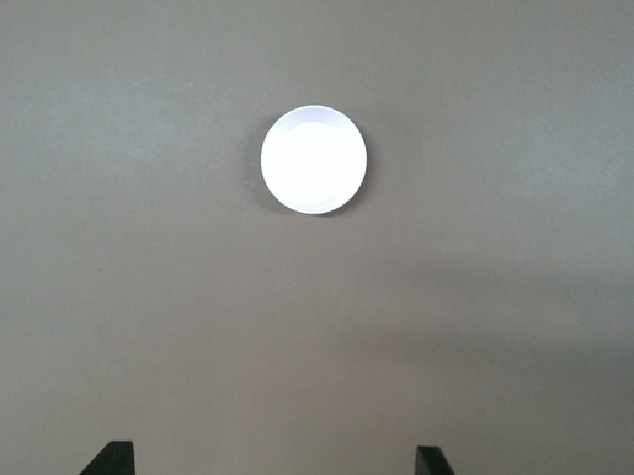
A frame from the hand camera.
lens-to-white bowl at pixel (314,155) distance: 582 mm
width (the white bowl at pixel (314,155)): 124 mm
